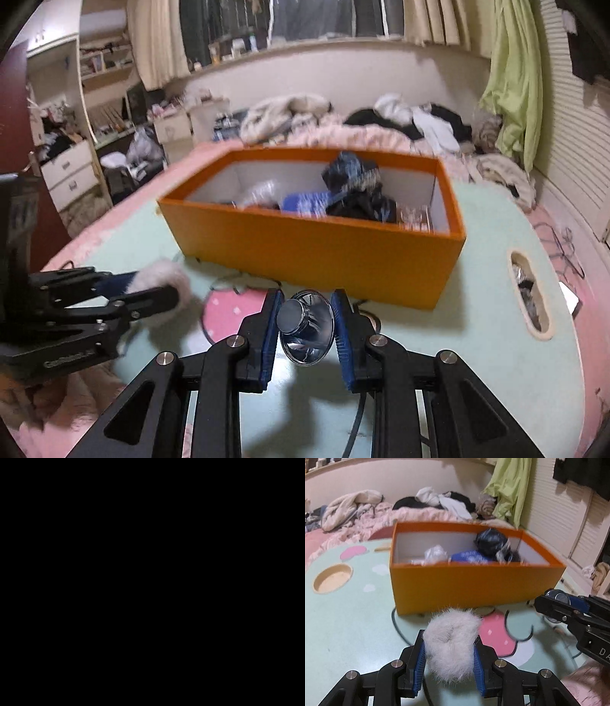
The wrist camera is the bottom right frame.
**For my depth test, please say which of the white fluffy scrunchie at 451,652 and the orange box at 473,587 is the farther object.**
orange box

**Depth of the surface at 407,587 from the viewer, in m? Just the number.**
0.137

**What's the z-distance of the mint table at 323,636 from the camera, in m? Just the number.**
0.117

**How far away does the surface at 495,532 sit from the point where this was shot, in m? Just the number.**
0.233

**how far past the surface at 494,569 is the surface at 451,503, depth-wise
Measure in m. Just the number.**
0.927

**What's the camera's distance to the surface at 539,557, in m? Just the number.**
0.240

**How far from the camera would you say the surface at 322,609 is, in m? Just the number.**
0.144

